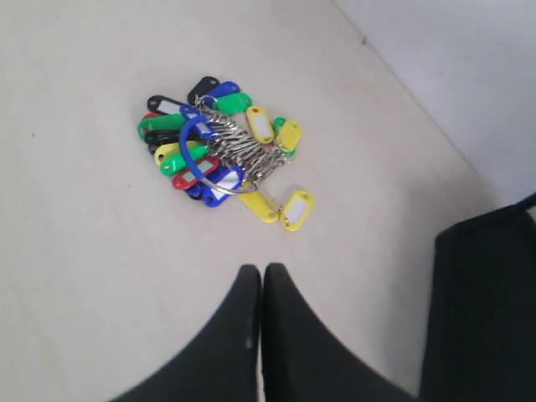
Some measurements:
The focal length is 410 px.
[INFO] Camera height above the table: 33.0 cm.
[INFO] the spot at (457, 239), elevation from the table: 2.1 cm.
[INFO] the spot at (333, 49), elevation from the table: 0.0 cm.
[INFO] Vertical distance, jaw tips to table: 21.4 cm.
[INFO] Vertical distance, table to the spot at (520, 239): 1.5 cm.
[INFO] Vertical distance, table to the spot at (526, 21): 14.7 cm.
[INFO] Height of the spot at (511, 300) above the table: 1.5 cm.
